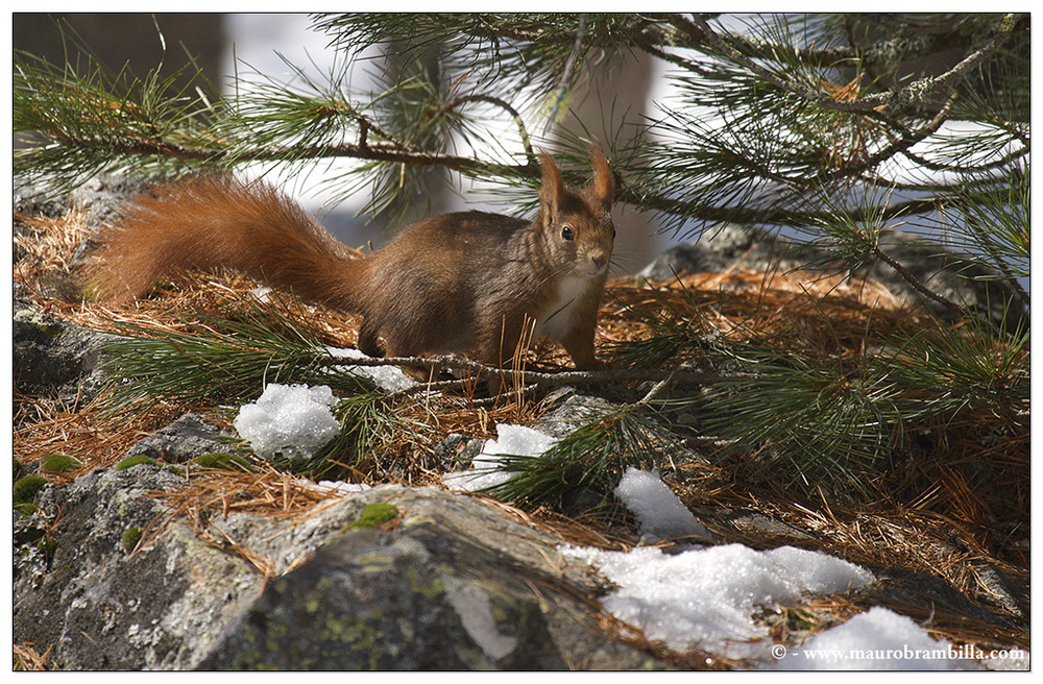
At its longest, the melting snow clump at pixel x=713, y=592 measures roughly 199 millimetres.
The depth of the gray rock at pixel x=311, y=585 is 623 millimetres.
